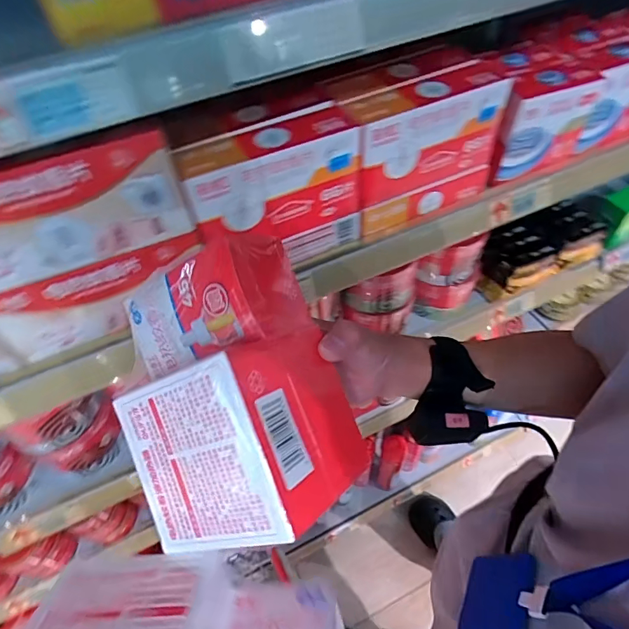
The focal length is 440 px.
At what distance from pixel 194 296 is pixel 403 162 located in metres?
0.318

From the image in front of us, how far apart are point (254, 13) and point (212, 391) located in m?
0.271

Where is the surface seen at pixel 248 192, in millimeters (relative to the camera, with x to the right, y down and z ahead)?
(-65, -120, 433)

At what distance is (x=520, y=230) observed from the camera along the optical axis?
2.841ft

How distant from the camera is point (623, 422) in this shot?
0.921ft

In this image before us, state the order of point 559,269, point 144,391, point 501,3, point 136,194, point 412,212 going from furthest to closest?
point 559,269 > point 412,212 > point 501,3 > point 136,194 > point 144,391

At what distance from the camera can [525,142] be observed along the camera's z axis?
0.544 meters

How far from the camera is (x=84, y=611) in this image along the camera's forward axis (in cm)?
24.3

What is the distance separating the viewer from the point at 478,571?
40.2 cm

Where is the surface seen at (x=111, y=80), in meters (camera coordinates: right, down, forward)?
(-0.139, -0.160, 0.299)

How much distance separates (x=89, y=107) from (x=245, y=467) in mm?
258

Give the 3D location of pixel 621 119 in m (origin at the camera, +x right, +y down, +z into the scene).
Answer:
(0.410, -0.260, 0.586)

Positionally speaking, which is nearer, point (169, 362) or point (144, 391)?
point (144, 391)

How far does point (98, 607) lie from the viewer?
9.63 inches

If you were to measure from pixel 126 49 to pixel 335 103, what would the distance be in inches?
9.00

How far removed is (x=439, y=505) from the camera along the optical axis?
1.363 metres

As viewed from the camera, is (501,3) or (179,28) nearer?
(179,28)

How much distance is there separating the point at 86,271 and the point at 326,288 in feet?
0.878

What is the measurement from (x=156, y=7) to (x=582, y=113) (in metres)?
0.504

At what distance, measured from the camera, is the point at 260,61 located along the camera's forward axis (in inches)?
12.86

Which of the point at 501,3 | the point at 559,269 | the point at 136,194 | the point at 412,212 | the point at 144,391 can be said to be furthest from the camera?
the point at 559,269

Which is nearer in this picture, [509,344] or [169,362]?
[169,362]

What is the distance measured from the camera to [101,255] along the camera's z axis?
40.7 cm
